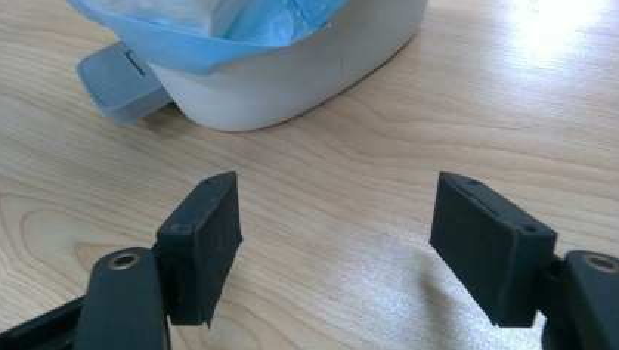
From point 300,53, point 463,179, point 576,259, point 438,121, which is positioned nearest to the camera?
point 576,259

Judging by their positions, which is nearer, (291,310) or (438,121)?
(291,310)

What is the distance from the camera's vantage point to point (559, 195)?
0.128 metres

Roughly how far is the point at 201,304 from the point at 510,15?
9.32 inches

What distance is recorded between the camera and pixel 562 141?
0.142 meters

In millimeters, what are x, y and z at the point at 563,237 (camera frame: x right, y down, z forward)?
(94, 23, 118)

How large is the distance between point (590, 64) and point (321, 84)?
141 millimetres

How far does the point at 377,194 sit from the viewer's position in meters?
0.140

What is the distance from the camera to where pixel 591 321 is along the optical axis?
4.9 centimetres

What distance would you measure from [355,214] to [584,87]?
0.436 feet

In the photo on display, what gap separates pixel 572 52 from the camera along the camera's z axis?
17.4 cm

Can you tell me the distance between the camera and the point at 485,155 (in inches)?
5.65

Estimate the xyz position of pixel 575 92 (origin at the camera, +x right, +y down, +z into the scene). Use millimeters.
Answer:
(131, -41, 157)

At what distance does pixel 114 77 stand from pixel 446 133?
0.570 ft

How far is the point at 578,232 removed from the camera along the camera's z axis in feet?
0.388

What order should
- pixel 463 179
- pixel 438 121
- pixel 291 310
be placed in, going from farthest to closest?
pixel 438 121, pixel 291 310, pixel 463 179

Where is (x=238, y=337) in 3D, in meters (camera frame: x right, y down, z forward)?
(-0.025, 0.058, 0.113)

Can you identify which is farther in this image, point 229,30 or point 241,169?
point 241,169

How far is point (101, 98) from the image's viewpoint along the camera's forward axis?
0.526 feet

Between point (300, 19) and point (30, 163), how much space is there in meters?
0.183

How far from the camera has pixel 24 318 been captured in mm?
128

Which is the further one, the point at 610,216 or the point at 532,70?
the point at 532,70

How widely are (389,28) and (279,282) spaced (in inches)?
5.42
